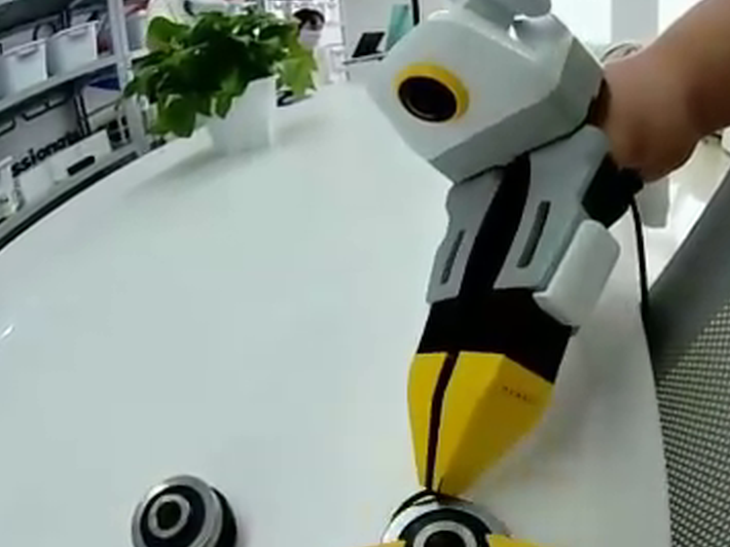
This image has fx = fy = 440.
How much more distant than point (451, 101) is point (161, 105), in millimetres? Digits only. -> 555
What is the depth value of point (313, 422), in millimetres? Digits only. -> 188
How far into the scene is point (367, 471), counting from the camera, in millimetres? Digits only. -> 159
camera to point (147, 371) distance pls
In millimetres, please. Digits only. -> 246
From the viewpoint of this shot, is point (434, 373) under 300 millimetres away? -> Yes
